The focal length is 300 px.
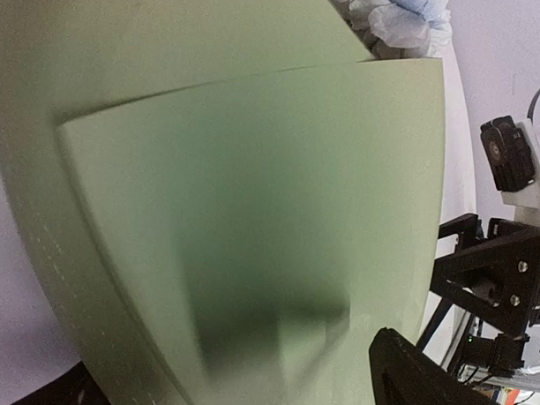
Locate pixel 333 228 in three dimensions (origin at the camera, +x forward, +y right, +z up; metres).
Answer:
(0.099, 0.021, -0.009)

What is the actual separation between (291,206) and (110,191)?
0.165 feet

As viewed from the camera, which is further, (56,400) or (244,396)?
(244,396)

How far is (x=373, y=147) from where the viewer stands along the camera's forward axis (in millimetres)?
104

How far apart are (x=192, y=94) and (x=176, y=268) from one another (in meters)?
0.042

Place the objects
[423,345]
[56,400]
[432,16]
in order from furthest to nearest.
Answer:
[423,345], [432,16], [56,400]

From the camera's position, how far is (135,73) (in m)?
0.060

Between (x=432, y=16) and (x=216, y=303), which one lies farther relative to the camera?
(x=432, y=16)

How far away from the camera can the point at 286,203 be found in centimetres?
8.6

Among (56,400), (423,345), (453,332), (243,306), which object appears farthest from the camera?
(453,332)

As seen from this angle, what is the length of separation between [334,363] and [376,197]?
7.1 centimetres

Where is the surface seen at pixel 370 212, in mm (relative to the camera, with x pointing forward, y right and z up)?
(110, 38, -4)

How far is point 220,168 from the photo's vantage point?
7.3cm

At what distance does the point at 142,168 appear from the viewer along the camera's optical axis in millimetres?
62

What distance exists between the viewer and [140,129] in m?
0.060

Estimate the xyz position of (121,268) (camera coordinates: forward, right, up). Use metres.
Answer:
(0.060, -0.033, -0.015)

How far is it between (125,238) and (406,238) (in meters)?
0.120

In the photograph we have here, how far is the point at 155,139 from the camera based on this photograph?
0.206 ft

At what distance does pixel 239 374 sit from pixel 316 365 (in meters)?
0.037

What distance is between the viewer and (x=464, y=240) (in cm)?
23.0

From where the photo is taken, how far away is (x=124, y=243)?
0.198ft

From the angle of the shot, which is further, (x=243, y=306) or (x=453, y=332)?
(x=453, y=332)

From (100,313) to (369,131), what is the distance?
0.100 m
